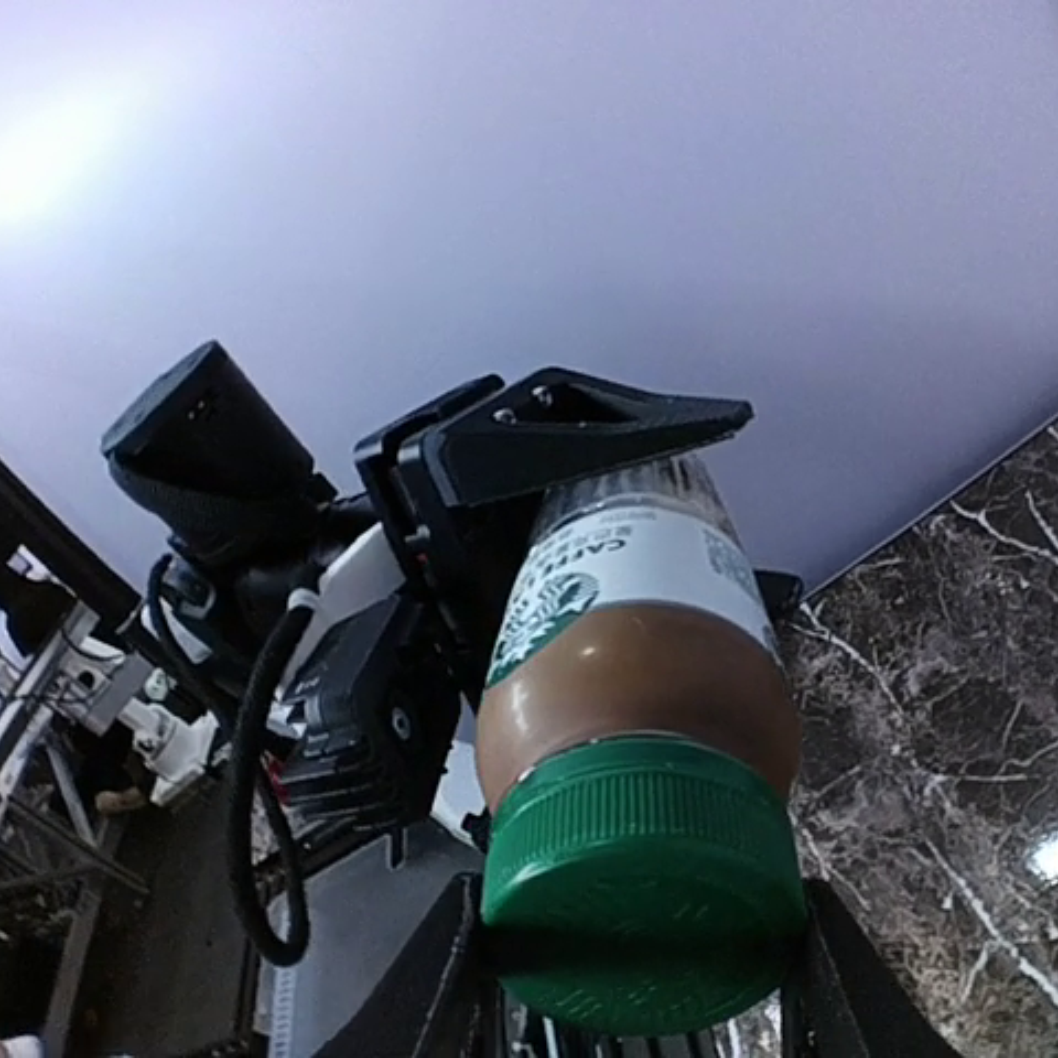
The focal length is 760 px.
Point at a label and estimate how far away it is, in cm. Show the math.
Location: (620, 556)
Endpoints: (510, 600), (753, 574)
Size in the image = sqrt((753 - 510)**2 + (600 - 574)**2) = 244 px
Actual size ~ 4.5 cm
Distance from the camera = focal length * actual size / size in the image = 760 * 4.5 / 244 = 14.0 cm
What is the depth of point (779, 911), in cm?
8.0
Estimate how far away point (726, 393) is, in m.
0.590
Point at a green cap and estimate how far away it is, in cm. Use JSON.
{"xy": [644, 913], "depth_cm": 8.0}
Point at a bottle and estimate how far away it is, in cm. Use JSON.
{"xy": [640, 717], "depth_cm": 10.0}
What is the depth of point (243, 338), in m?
0.493
